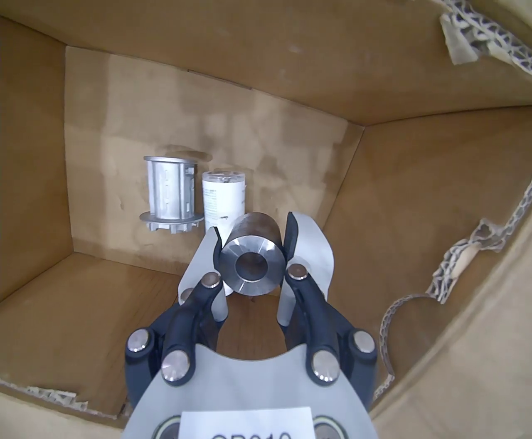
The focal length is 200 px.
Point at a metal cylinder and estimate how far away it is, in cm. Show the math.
Position in the image: (171, 177)
Endpoints: (170, 231), (175, 158)
Size in pixels = sqrt((175 - 170)**2 + (231 - 158)**2) = 73 px
Real size ~ 6.0 cm
Distance = focal length * real size / size in pixels = 200 * 6.0 / 73 = 16.4 cm
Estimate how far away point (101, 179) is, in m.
0.20
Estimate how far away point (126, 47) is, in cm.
13.8
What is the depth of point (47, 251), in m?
0.19
